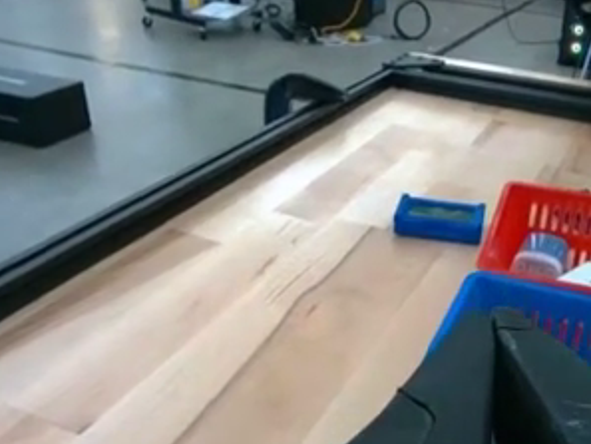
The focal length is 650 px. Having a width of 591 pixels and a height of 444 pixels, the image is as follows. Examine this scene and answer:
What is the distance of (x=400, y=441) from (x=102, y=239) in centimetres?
39.6

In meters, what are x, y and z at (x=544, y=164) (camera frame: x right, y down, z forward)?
(0.225, -0.053, 0.555)

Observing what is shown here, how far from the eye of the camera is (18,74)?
317.5cm

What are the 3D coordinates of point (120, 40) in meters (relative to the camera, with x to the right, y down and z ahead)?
(-1.081, -1.161, 4.441)

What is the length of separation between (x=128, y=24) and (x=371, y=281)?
4.780 meters

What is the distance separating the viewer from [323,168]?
1.811 feet

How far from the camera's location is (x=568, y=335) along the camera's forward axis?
0.282 m

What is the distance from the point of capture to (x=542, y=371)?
0.248ft

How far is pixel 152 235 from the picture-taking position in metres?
0.458

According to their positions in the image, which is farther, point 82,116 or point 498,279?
point 82,116

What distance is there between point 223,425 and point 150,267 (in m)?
0.147

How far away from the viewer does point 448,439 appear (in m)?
0.061

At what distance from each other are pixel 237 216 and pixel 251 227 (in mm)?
21

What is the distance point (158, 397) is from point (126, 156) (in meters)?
2.601

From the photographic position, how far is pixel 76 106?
10.119ft

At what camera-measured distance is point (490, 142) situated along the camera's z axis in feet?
1.972

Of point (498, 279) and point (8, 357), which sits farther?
point (8, 357)

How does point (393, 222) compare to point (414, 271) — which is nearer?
point (414, 271)

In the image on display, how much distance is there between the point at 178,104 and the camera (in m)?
3.371

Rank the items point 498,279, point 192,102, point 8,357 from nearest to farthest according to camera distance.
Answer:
point 498,279
point 8,357
point 192,102

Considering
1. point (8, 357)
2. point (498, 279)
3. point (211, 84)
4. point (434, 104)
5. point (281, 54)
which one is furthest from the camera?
point (281, 54)

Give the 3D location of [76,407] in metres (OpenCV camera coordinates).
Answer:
(-0.096, 0.084, 0.318)

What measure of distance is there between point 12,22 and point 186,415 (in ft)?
16.503
